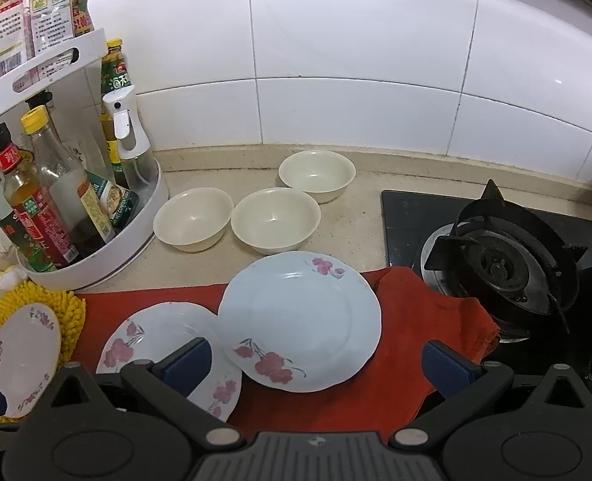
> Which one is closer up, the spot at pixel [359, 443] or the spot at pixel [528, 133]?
spot at pixel [359, 443]
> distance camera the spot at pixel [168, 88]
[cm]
48.8
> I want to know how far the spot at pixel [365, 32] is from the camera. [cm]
39.7
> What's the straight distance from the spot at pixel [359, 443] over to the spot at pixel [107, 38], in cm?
63.7
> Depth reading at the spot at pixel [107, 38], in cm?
40.8
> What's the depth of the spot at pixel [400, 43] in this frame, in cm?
40.1
